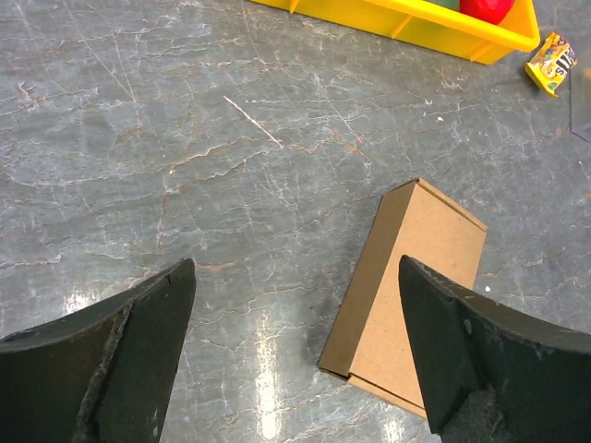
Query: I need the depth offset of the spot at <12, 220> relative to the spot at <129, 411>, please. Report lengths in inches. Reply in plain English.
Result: Something like 5.9in.
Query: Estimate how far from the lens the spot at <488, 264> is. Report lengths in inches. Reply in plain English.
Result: Approximately 16.0in.
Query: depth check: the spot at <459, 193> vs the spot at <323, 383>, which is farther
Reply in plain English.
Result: I think the spot at <459, 193>.
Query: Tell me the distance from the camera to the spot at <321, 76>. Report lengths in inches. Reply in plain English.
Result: Depth: 14.6in.
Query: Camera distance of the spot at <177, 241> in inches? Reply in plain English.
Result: The camera is 11.1in from the spot at <177, 241>.
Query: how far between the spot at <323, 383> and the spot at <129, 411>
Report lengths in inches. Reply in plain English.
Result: My estimate is 9.4in.
